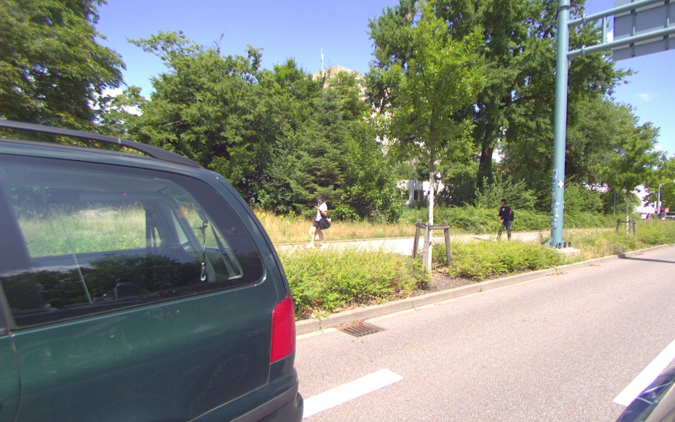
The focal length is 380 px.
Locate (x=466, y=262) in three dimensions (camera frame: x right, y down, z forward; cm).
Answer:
(264, 100, 772)

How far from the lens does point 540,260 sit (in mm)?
9308

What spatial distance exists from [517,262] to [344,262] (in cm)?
477

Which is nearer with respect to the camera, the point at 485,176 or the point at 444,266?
the point at 444,266

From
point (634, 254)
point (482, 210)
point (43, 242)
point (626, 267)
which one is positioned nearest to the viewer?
point (43, 242)

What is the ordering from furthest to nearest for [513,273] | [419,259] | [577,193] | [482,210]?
[577,193], [482,210], [513,273], [419,259]

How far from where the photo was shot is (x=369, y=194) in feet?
58.2

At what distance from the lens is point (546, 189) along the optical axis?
78.7 feet

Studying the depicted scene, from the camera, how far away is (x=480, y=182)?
2570cm

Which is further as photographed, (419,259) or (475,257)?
(475,257)

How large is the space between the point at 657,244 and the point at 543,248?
1073 cm

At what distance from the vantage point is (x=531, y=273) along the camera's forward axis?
856 centimetres

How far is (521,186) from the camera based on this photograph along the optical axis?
2259cm

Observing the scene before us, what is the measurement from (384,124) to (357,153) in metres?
11.0

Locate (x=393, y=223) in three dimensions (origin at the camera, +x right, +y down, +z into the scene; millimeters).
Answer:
(2895, 629, 19483)

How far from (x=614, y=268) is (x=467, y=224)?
935cm

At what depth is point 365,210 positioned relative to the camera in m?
18.9

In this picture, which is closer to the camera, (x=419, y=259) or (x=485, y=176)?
(x=419, y=259)

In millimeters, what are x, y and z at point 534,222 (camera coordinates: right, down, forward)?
(11875, 646, 22783)

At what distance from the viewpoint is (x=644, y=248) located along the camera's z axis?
48.2 feet

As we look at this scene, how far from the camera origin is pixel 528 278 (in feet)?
27.7

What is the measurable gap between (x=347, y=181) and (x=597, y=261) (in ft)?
36.4

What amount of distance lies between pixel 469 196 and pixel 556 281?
57.9 ft
